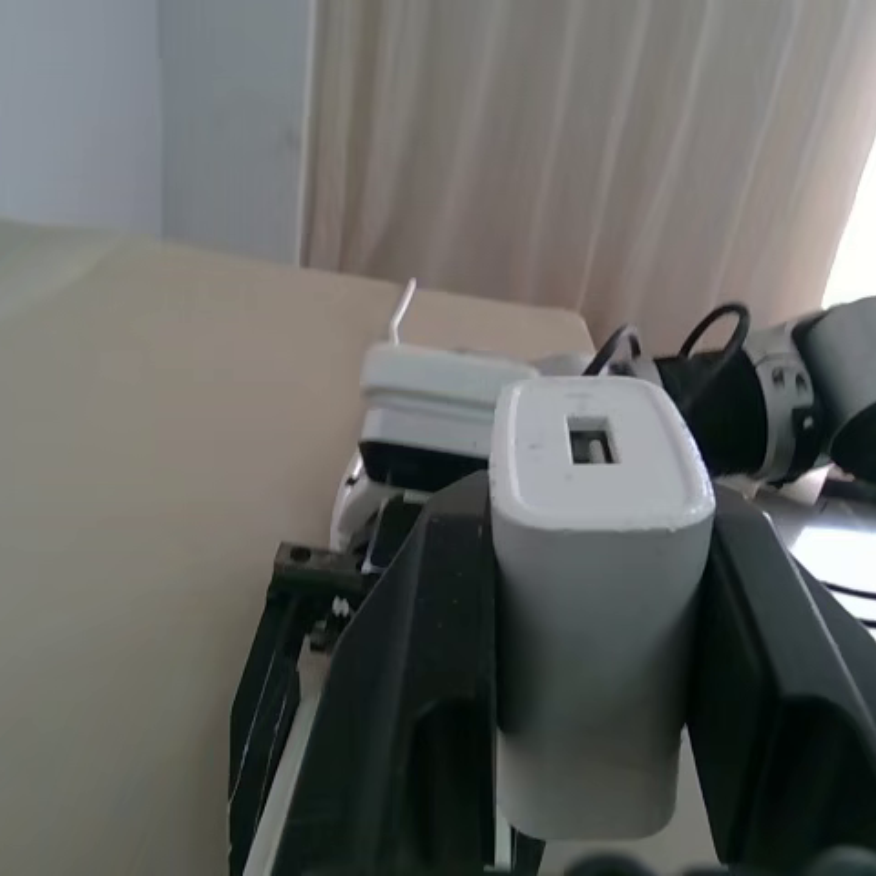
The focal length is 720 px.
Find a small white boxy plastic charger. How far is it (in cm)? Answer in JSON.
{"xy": [601, 488], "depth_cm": 7.0}
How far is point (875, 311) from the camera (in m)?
0.30
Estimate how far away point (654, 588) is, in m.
0.07
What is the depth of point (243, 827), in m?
0.17
